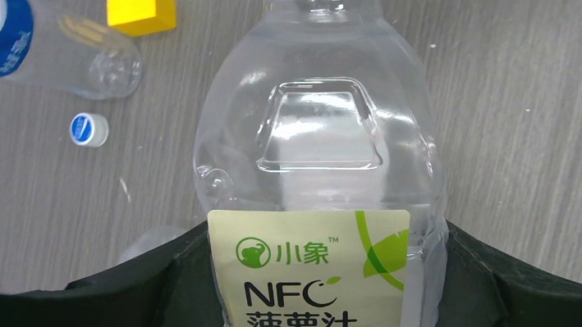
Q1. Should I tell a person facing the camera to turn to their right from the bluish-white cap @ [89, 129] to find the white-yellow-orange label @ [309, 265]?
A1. No.

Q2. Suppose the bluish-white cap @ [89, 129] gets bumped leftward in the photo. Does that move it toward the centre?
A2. No.

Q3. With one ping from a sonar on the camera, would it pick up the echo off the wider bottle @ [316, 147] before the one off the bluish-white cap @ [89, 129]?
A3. Yes.

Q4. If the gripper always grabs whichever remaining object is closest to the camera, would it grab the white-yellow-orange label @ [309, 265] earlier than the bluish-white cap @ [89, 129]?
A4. Yes.

